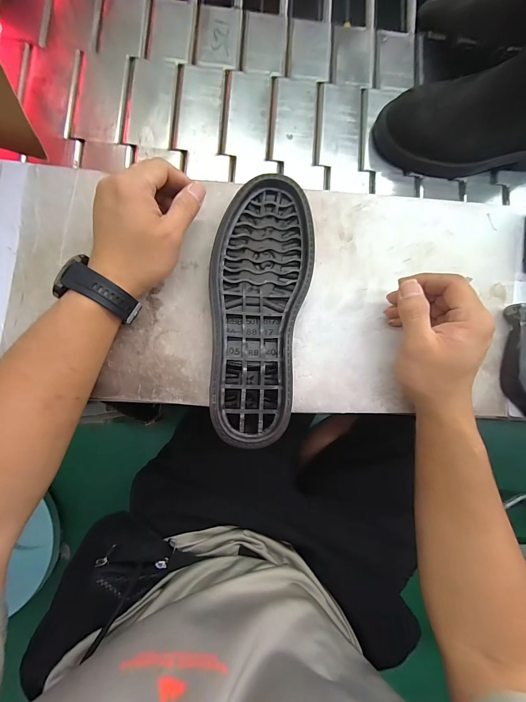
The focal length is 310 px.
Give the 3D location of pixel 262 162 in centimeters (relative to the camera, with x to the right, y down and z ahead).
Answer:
(-0.2, -25.1, 41.9)

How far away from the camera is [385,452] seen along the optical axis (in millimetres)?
485

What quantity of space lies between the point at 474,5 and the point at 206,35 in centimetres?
33.8

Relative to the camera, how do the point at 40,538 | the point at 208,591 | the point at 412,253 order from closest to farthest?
1. the point at 208,591
2. the point at 412,253
3. the point at 40,538

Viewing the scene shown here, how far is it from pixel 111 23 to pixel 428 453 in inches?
26.30

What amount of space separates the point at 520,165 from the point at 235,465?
0.580m

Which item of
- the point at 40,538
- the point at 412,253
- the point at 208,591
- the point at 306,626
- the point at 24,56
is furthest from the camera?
the point at 40,538

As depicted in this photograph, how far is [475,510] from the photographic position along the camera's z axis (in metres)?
0.276

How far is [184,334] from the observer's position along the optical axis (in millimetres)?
324

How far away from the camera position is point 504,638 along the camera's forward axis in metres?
0.255

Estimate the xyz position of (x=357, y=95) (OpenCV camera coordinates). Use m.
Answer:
(0.131, -0.356, 0.446)

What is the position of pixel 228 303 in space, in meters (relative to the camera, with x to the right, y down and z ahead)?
(-0.036, -0.048, 0.318)

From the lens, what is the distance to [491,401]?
0.347m

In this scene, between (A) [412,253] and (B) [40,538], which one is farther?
(B) [40,538]

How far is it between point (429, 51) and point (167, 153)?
418mm

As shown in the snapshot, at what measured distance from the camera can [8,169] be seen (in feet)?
1.076

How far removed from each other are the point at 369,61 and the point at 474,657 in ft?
2.316

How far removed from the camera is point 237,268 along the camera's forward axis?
1.081ft

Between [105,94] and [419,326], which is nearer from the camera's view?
[419,326]

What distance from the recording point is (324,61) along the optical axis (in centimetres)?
44.9

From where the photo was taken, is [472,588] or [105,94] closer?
[472,588]

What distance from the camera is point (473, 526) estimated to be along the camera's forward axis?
275 millimetres

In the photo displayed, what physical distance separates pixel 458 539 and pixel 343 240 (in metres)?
0.322
